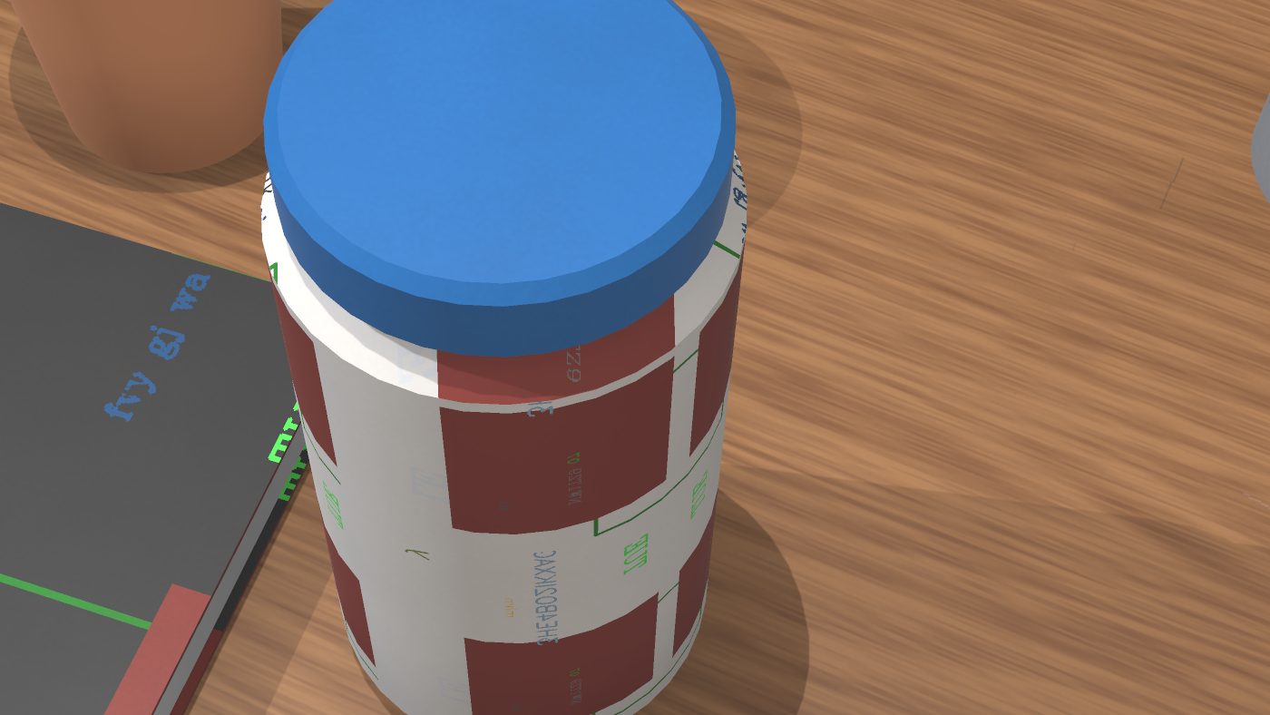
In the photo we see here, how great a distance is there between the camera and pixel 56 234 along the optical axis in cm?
40.2

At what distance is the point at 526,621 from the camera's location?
0.313 metres

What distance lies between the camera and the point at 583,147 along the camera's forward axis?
0.852ft

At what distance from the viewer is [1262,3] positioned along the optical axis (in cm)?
46.5

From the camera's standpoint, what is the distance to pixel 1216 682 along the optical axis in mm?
370

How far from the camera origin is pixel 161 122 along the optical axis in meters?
0.414

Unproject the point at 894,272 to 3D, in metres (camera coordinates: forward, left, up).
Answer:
(0.420, -0.054, 0.017)

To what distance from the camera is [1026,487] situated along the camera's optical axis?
39.2 cm

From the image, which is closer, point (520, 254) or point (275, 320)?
point (520, 254)

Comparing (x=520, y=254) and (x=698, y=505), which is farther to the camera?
(x=698, y=505)

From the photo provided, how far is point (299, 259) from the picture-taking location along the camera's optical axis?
0.863 ft

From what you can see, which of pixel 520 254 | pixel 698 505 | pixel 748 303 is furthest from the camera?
pixel 748 303

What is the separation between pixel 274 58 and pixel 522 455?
182 millimetres

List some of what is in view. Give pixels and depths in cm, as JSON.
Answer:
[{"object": "jar", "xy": [510, 337], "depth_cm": 25.4}]

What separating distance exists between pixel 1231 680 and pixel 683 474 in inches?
5.11

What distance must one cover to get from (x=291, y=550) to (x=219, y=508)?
0.019 metres

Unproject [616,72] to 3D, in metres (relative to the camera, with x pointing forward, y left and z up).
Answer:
(0.267, 0.002, 0.037)

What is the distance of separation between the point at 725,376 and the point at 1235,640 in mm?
134
